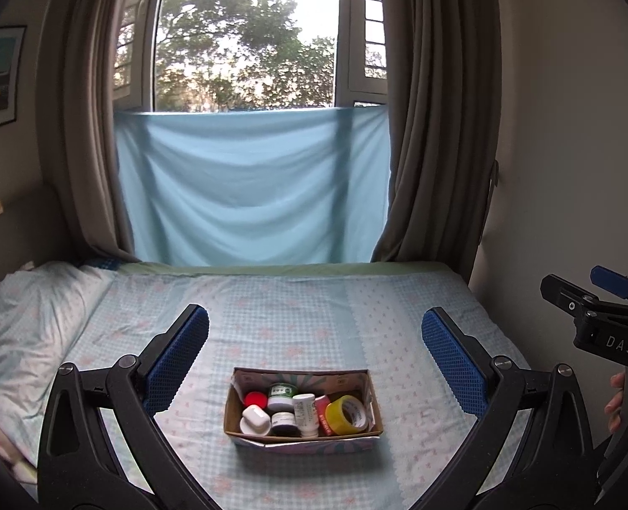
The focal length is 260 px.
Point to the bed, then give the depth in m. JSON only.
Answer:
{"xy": [275, 314], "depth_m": 0.825}

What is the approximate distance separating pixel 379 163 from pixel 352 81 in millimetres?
387

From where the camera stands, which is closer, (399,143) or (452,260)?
(399,143)

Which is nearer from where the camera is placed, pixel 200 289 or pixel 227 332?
pixel 227 332

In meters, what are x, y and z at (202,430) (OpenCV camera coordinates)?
(-0.263, 0.424, 0.466)

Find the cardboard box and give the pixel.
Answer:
[303, 435]

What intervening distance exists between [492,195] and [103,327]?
1651 mm

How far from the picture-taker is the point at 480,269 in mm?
1041

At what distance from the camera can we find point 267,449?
43.4 centimetres

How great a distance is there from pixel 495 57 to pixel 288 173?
3.505ft

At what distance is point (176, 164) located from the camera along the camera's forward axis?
99.5cm

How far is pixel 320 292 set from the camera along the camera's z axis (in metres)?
0.92

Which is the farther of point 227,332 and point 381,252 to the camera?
point 381,252

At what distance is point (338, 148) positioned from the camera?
1.03 meters

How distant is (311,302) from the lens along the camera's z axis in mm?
878

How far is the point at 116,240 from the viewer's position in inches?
38.44

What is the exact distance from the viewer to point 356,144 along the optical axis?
1029 millimetres

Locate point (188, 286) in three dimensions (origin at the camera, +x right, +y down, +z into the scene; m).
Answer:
(-0.477, 0.129, 0.900)

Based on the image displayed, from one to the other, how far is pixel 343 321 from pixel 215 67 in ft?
3.74
